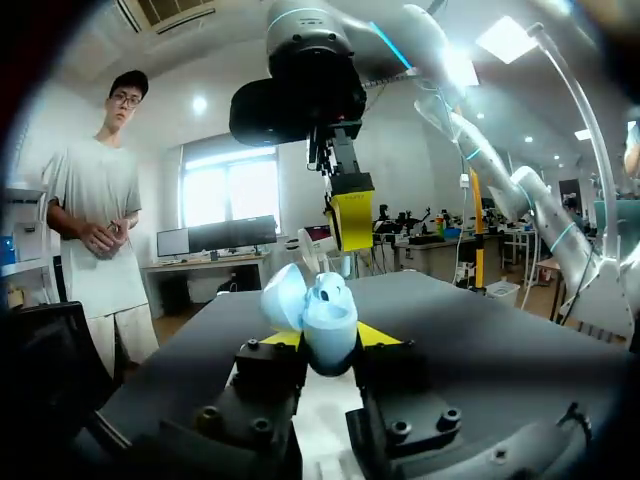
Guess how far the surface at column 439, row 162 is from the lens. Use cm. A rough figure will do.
286 cm

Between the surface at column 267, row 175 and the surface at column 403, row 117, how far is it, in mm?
2294 mm

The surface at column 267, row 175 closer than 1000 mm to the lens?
no

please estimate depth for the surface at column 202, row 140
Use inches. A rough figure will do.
97 in

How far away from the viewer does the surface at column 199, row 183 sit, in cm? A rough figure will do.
257 cm

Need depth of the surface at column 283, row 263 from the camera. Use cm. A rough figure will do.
263 cm

